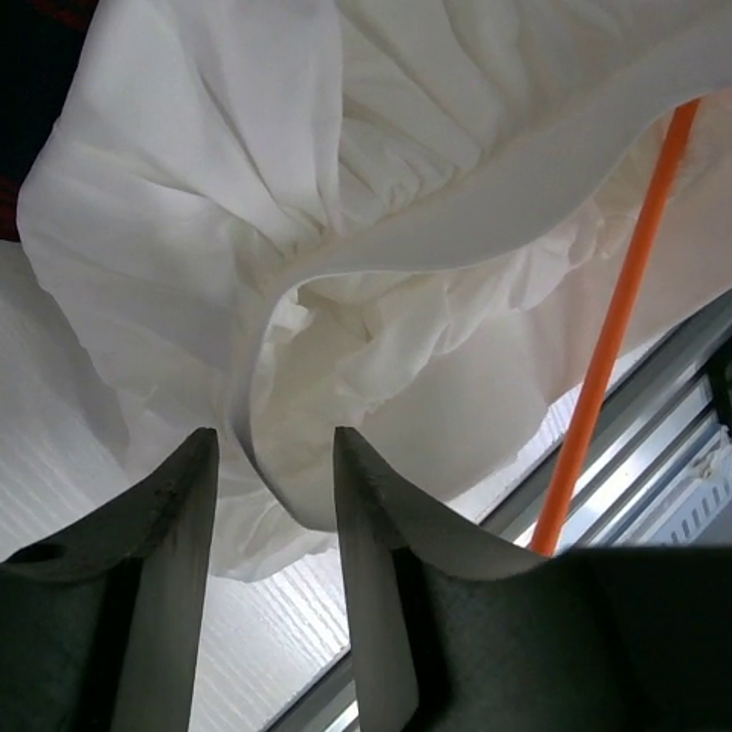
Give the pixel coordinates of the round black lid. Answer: not in the image
